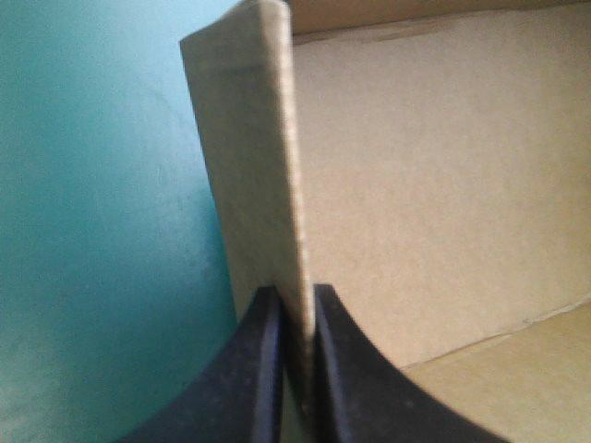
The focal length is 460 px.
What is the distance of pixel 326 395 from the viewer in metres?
0.079

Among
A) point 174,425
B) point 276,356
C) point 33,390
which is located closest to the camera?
point 174,425

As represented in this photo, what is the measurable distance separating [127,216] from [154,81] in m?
0.095

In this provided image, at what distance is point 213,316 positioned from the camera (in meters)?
0.289

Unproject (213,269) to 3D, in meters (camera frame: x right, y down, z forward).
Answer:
(-0.050, 0.045, 0.295)

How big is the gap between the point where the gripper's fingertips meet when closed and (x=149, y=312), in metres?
0.189

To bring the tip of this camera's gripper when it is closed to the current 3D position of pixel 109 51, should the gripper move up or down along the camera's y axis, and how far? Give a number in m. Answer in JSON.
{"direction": "up", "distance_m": 0.132}

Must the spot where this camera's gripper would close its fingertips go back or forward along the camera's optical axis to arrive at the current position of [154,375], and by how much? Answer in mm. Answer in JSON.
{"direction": "forward", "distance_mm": 156}

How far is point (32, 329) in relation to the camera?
268mm

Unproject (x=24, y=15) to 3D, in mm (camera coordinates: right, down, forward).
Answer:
(-177, -122, 306)

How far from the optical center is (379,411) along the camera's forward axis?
0.065 m

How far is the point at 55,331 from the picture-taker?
270mm

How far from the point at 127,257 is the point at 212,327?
6.9 centimetres

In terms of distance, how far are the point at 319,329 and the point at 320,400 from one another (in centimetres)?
1.3

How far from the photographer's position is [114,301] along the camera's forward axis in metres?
0.280

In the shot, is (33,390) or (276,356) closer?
(276,356)

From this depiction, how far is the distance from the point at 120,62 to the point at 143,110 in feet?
0.122

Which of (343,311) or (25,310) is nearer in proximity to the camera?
(343,311)

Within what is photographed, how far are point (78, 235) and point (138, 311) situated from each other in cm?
5.9

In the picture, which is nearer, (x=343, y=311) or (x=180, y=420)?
(x=180, y=420)

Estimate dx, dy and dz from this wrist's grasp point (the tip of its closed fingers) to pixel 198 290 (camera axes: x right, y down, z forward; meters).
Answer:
(-0.061, 0.027, 0.170)

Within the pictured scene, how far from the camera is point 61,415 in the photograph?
262mm

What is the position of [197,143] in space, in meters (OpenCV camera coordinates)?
(-0.064, -0.038, 0.311)

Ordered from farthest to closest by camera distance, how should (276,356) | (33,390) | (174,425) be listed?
(33,390)
(276,356)
(174,425)

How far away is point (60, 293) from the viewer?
10.81 inches

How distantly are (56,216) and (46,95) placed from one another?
0.080 metres

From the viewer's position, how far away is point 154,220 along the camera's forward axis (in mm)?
294
